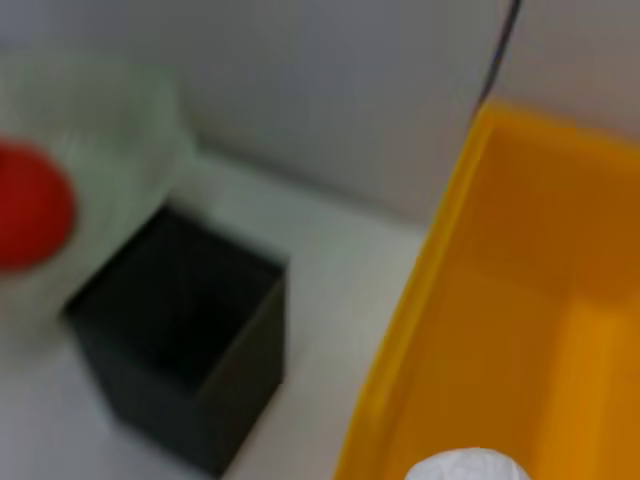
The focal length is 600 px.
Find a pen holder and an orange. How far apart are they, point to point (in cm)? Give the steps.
Pen holder: pixel (185, 350), depth ≈ 35.6 cm
Orange: pixel (31, 206), depth ≈ 37.1 cm
Offset in the image plane ≈ 12.9 cm
Depth offset = 37.1 − 35.6 = 1.5 cm
Total distance = √(offset in the image plane² + depth offset²) = √(12.9² + 1.5²) = 13.0 cm
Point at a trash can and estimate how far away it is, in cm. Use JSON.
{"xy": [521, 300], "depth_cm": 39.3}
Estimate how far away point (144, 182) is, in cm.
43.0
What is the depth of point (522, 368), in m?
0.364
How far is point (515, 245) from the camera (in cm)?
39.7
